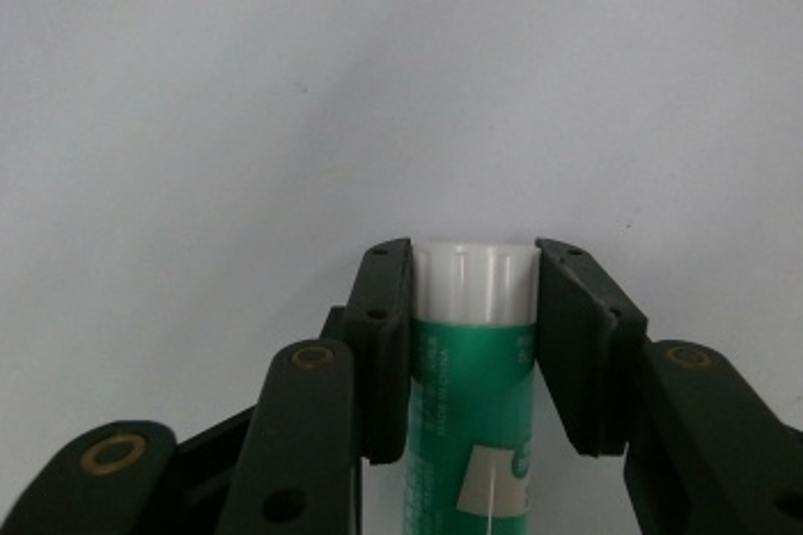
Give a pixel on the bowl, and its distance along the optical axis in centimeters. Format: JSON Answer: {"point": null, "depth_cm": null}
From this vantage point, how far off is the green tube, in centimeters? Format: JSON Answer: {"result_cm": 8}
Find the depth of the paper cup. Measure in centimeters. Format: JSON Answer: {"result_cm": null}
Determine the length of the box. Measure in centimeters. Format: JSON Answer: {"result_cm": null}
